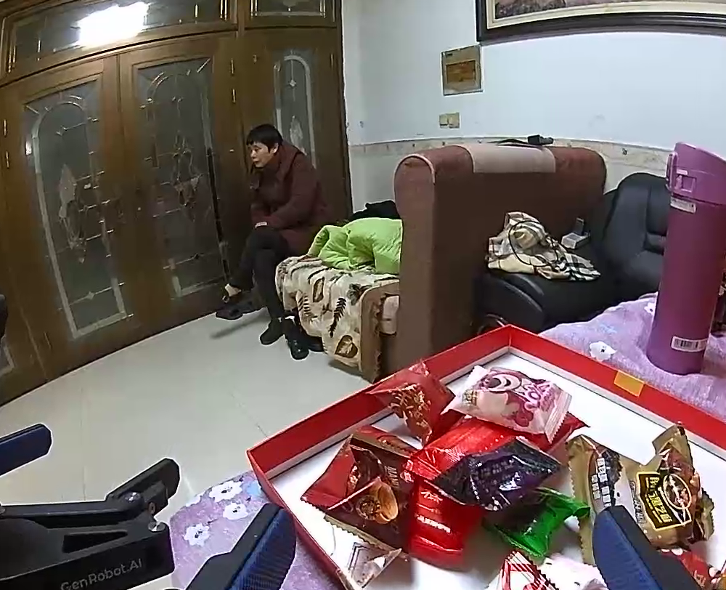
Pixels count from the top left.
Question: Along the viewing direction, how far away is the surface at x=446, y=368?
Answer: 13.8 inches

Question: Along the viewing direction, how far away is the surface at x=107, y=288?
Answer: 101.1 inches

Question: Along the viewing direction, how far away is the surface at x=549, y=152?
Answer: 59.9 inches

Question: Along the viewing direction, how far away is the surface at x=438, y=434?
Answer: 11.0 inches

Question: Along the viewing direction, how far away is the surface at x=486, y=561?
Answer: 7.6 inches

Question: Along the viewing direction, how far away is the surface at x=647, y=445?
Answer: 10.0 inches

